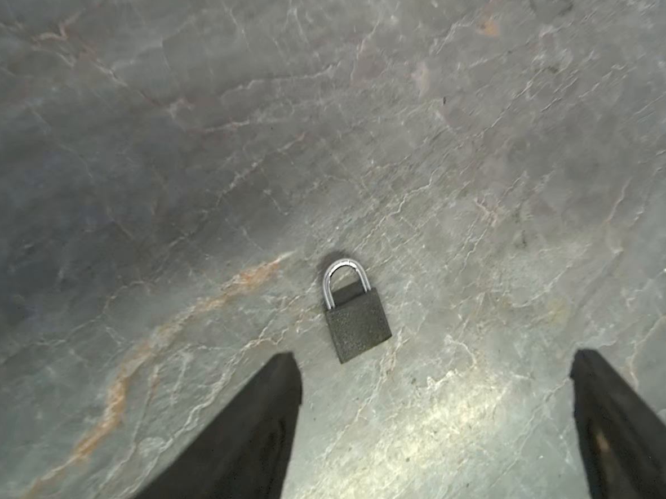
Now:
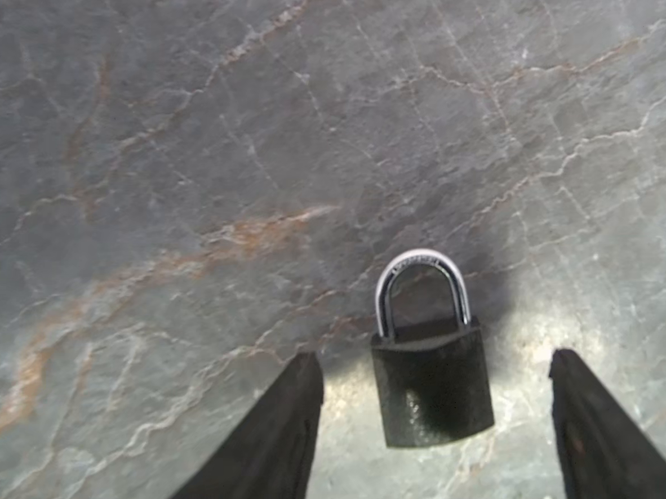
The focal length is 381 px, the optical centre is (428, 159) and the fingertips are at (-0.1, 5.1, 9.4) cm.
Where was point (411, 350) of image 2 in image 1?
[345, 311]
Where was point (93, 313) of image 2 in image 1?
[158, 346]
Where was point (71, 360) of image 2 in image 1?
[145, 379]
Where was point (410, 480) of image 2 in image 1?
[356, 390]
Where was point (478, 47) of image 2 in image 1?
[350, 162]
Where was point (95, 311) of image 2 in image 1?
[159, 345]
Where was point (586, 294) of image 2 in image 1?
[423, 265]
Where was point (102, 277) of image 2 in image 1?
[162, 323]
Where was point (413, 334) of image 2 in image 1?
[345, 302]
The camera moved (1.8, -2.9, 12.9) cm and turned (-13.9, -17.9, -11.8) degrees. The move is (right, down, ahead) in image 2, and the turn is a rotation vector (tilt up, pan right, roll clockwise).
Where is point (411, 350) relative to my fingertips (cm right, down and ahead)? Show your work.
Same point in image 1: (345, 311)
Lens distortion: small
Corrected for the turn = (345, 311) rotated by (13.9, 17.9, 11.8) degrees = (449, 203)
Disparity in y = 203 - 350 = -147 px
Pixels from centre = 203 - 159 = 44 px
Depth = (focal length * move down - pixels from centre * move ahead) / disparity = (381 * (-2.9) - 44 * 12.9) / (-147) = (-1104.9 - 567.6) / (-147) = -1672.5 / (-147) = 11.4 cm
Right of the camera: about -0.5 cm
Down from the camera: about 5.3 cm
From the fingertips = (right, down, depth) - fingertips = (-0.5, 5.3, 11.4) - (-0.1, 5.1, 9.4) = (-0.4, 0.2, 2.0) cm
Would the fingertips close on that exact spot? no
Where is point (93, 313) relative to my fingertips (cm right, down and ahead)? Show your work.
Same point in image 1: (158, 346)
Lens distortion: small
Corrected for the turn = (158, 346) rotated by (13.9, 17.9, 11.8) degrees = (302, 188)
Disparity in x = 302 - 93 = 209 px
Pixels from centre = 302 - 428 = -126 px
Depth = (focal length * move right - pixels from centre * move ahead) / disparity = (381 * 1.8 - (-126) * 12.9) / 209 = (685.8 - (-1625.4)) / 209 = 2311.2 / 209 = 11.1 cm
Right of the camera: about -9.8 cm
Down from the camera: about 4.2 cm
From the fingertips = (right, down, depth) - fingertips = (-9.8, 4.2, 11.1) - (-0.1, 5.1, 9.4) = (-9.7, -0.9, 1.7) cm
Would the fingertips close on that exact spot? no
